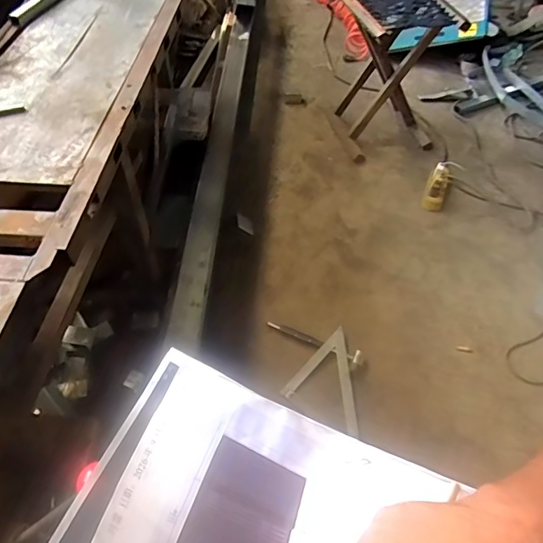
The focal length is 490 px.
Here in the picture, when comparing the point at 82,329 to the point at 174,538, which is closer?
the point at 174,538

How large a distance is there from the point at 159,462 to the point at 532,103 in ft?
6.29

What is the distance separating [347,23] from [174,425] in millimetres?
2050

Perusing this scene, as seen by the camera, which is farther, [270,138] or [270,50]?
[270,50]

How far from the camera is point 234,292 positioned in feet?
3.91

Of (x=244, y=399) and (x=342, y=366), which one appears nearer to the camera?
(x=244, y=399)

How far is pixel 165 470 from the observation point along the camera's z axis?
0.37 m

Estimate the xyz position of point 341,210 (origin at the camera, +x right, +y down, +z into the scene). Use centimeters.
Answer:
(20.0, -17.5, 140.7)

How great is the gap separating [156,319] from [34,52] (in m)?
0.63

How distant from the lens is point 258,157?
1.52 m

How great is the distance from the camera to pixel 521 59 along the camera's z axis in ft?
6.61

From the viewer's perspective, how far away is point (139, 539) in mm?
339

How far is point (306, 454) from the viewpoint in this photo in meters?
0.41

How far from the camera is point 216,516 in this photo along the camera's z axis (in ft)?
1.22

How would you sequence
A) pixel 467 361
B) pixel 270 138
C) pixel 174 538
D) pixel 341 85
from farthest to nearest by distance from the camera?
pixel 341 85 → pixel 270 138 → pixel 467 361 → pixel 174 538

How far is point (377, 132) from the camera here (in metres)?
1.64

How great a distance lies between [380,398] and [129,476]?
0.76 meters

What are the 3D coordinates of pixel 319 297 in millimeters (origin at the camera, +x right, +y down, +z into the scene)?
(117, 64, 1214)

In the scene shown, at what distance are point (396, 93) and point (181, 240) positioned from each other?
842mm

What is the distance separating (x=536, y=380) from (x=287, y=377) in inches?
21.58

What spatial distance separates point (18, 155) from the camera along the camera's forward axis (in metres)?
0.80

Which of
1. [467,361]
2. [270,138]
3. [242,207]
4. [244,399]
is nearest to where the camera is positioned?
[244,399]

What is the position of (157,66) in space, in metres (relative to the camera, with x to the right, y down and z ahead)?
(-0.241, -0.433, 1.015)
